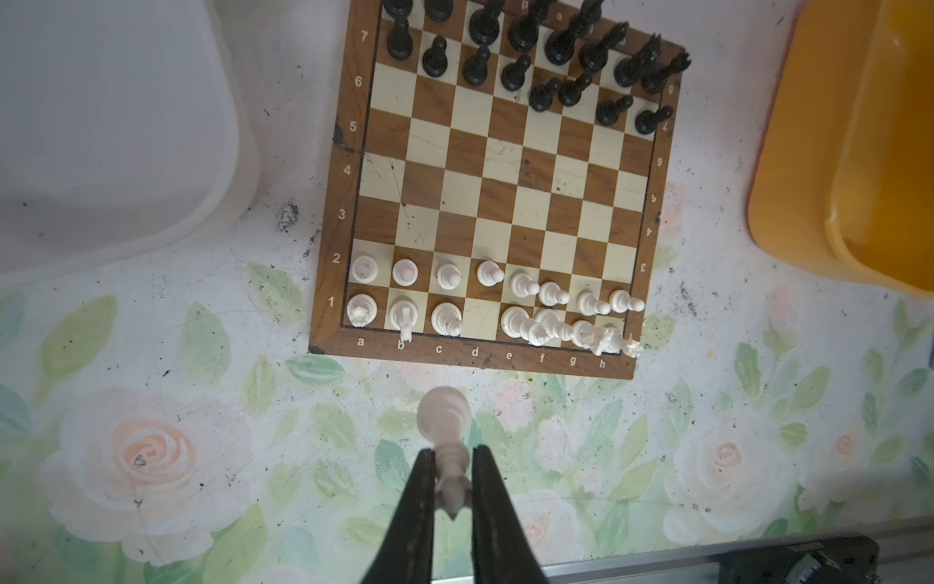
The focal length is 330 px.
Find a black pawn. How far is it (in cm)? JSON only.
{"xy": [513, 71], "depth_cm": 20.8}
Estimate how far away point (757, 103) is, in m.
0.284
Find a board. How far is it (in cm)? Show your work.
Location: (465, 179)
Edge pixels: (330, 165), (661, 205)
Size in the image = √((661 − 330)² + (205 − 165)²) = 333 px
Actual size ≈ 23.8 cm
Depth = focal length × actual size / size in the image = 330 × 23.8 / 333 = 23.6 cm
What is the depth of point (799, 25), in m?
0.276
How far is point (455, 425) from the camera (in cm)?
10.9
